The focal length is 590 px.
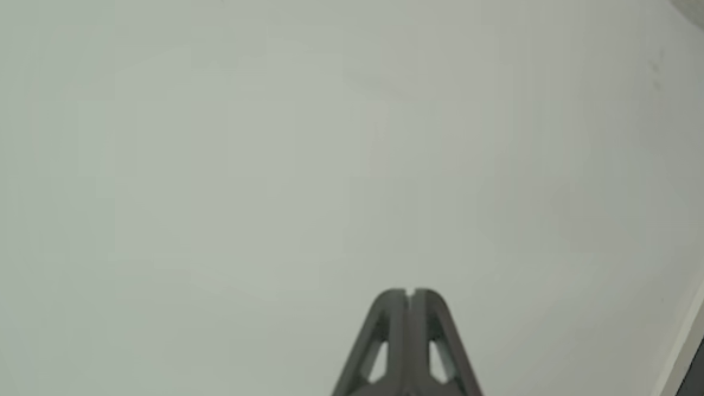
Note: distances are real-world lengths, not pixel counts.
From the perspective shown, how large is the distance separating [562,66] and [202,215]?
38.1 centimetres

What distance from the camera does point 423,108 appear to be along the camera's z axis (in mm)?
560

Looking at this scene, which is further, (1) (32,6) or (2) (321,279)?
(2) (321,279)

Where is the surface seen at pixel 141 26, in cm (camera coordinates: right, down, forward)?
(-18.1, -14.6, 53.8)

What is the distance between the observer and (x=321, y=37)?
0.54 m

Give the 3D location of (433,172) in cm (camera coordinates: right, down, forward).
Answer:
(8.0, -2.6, 58.2)

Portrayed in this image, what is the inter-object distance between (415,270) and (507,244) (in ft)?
0.34

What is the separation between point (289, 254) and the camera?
2.025 ft

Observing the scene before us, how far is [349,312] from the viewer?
641mm

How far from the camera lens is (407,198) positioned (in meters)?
0.59

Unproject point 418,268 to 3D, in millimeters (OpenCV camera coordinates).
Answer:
(71, 76, 621)

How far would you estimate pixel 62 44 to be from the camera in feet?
1.78

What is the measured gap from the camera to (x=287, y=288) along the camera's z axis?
2.075 feet

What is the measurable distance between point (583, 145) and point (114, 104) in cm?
44.9

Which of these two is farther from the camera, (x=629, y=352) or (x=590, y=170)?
(x=629, y=352)

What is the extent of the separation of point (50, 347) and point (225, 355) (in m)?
0.19

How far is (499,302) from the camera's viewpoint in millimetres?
638

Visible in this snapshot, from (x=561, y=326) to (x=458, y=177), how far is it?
0.23 meters

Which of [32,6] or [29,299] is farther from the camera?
[29,299]

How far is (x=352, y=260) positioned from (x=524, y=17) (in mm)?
292

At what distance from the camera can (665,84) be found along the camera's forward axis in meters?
0.55
